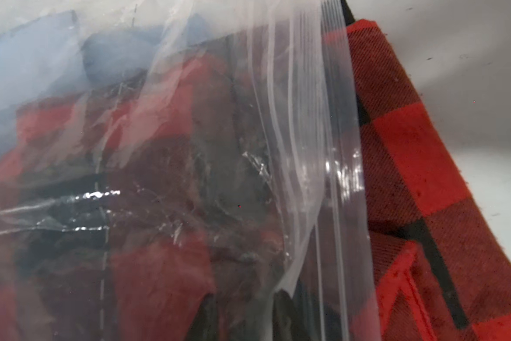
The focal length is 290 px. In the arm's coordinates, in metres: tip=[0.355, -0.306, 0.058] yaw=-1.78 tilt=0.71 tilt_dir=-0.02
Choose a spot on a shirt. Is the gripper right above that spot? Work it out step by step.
Shirt: at (415, 175)
Going straight down, the gripper lands at: (256, 275)
Offset right in the image ≈ 0.067 m
Offset up in the image ≈ 0.041 m
Image right, in the arm's axes = (cos(yaw), sin(yaw)) = (cos(-1.78), sin(-1.78)) = (-0.208, -0.978)
Image up, in the arm's axes = (-sin(yaw), cos(yaw)) = (0.978, -0.208)
Move = offset right × image right + offset up × image up = 0.067 × (-0.208, -0.978) + 0.041 × (0.978, -0.208) = (0.026, -0.074) m
New position = tip + move = (0.355, -0.306) + (0.026, -0.074) = (0.381, -0.380) m
Length of the move = √(0.026² + (-0.074)²) = 0.078 m
Lined up (within 0.02 m)? 0.078 ≥ 0.02, so no
